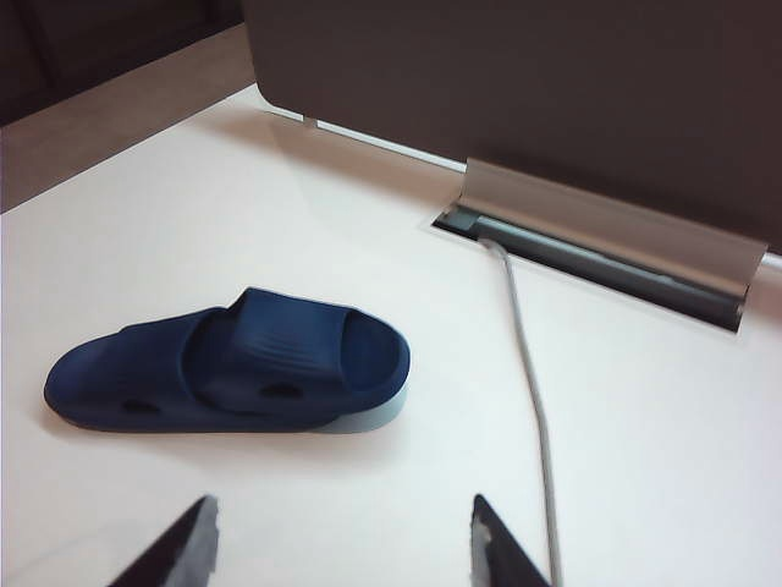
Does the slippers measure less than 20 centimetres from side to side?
Yes.
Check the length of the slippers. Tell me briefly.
The estimate for the length of the slippers is 33.6 centimetres.
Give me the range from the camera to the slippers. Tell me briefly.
Measured from the camera, the slippers is 44.7 centimetres away.
